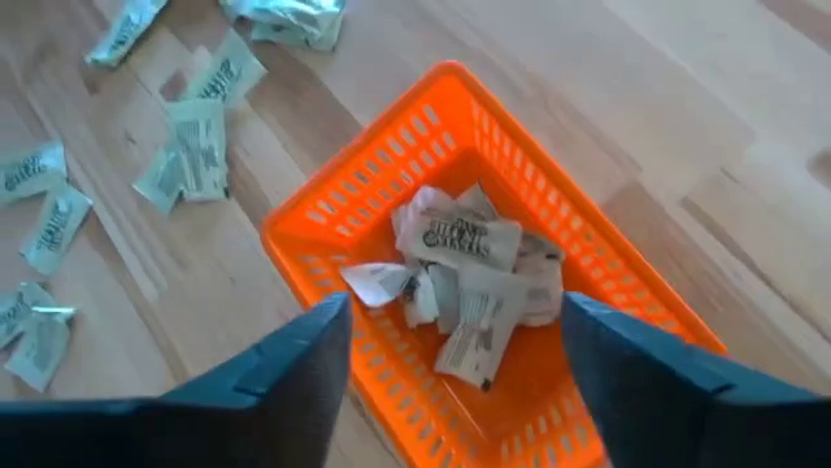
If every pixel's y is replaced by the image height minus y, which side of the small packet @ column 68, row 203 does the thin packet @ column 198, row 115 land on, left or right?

right

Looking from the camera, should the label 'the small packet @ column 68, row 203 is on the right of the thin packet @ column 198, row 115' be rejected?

yes

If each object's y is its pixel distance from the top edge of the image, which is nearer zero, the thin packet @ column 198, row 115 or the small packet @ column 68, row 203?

the thin packet

